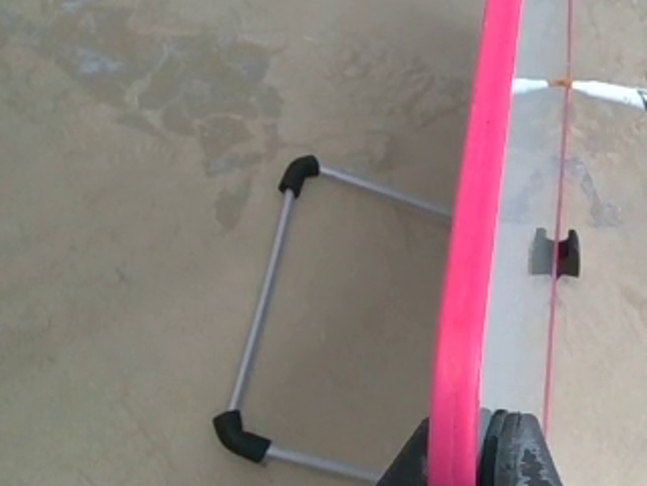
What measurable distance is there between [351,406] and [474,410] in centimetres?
30.2

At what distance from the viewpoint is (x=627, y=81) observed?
0.625 m

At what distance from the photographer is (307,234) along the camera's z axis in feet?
1.440

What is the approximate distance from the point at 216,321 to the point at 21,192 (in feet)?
0.305

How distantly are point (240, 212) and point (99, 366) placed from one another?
100mm

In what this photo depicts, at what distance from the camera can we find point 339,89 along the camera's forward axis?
49.3 cm

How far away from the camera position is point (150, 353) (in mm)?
379

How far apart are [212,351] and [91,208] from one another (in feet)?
0.260

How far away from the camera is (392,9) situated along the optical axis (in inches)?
21.45

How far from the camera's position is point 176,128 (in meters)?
0.437

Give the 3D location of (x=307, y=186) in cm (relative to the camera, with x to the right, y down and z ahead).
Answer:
(-0.6, -2.8, 45.3)

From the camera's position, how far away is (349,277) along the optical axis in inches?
17.17

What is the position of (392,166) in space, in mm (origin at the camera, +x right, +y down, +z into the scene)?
(39, -42, 484)

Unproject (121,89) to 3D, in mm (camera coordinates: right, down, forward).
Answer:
(-89, -70, 437)

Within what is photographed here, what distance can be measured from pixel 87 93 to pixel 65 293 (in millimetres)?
100

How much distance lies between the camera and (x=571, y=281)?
50.1cm

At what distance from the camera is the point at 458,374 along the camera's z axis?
10.6 cm
